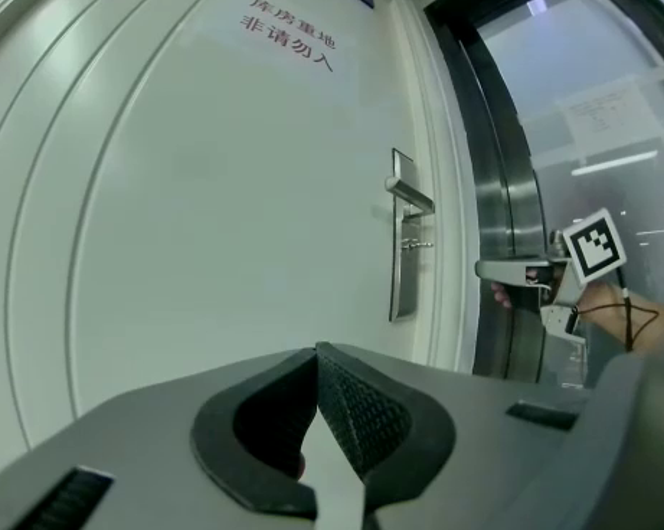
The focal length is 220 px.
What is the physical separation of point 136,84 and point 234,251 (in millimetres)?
235

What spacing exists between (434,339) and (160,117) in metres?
0.556

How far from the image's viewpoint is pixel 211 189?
0.204 meters

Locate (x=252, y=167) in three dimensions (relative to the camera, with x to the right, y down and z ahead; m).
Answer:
(-0.094, -0.116, 0.233)

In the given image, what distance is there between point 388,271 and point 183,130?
36.2 cm

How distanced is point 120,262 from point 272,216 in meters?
0.172

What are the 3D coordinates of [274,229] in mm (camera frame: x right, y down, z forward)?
(-69, -42, 250)

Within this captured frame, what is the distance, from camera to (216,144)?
0.672 ft

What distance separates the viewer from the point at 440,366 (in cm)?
41.2

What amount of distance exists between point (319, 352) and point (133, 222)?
209 millimetres

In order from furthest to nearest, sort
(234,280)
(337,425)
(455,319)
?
(455,319)
(234,280)
(337,425)

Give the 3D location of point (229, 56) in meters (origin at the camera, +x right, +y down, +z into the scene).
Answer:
(-0.139, -0.288, 0.202)

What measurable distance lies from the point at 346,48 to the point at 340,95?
16.9 centimetres

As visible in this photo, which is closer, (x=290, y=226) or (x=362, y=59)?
(x=290, y=226)

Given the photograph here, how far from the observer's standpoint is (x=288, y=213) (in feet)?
0.860

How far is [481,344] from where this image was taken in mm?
562

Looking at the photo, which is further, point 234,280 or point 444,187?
point 444,187

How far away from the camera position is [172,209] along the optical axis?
0.181m

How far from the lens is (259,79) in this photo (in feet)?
0.760

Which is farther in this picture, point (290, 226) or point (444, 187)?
point (444, 187)

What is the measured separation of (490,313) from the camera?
56.1cm

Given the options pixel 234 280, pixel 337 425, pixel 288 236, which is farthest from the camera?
pixel 288 236

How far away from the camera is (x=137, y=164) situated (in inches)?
6.13
